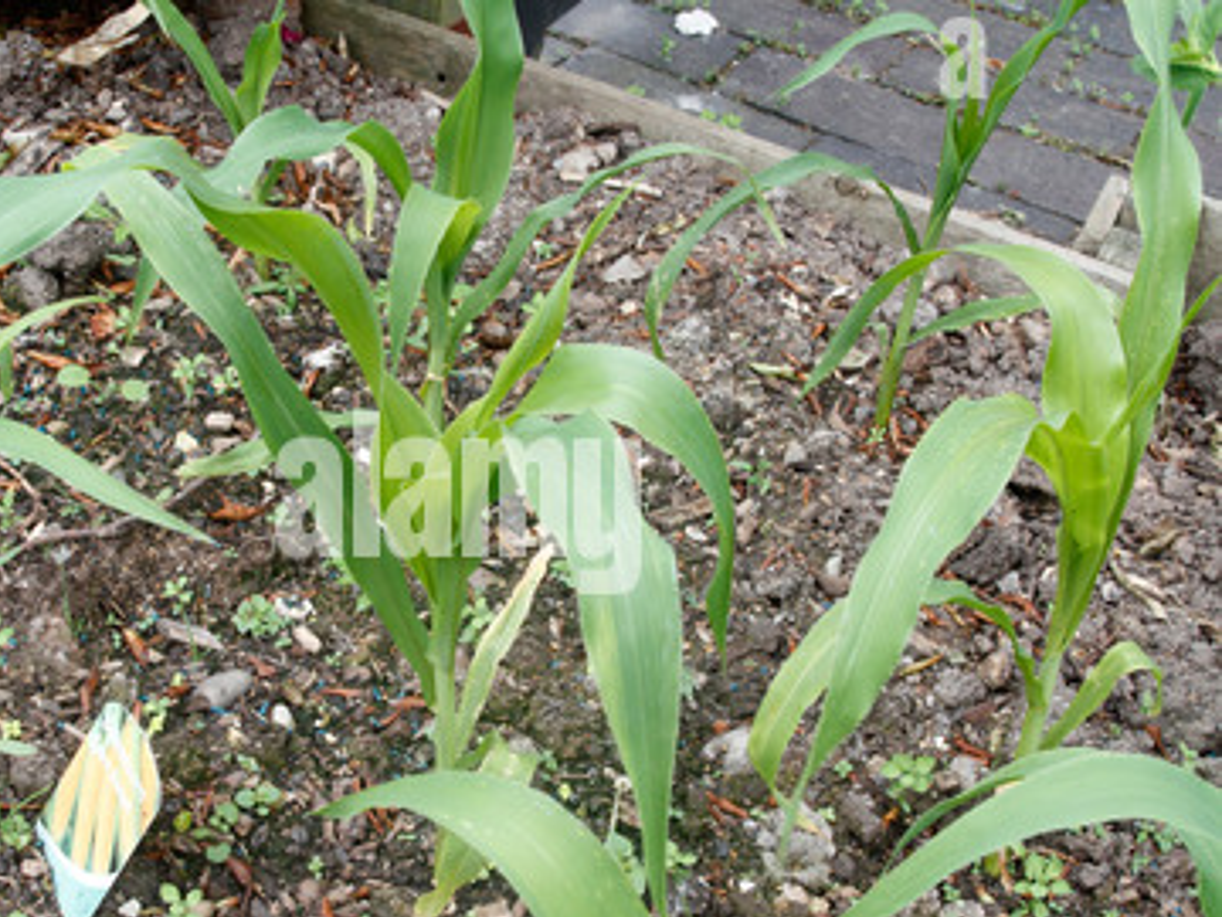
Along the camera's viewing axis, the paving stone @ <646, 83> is 2.08 meters out.
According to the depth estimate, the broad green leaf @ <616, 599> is 1.08 meters from the camera.
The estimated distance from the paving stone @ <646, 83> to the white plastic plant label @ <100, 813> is 1.09 meters.
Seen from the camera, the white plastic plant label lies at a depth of 1.25 meters.
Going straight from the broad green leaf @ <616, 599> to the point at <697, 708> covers 0.37 meters.
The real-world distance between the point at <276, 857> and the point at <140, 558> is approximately 0.25 meters.
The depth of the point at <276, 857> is 1.33 meters.
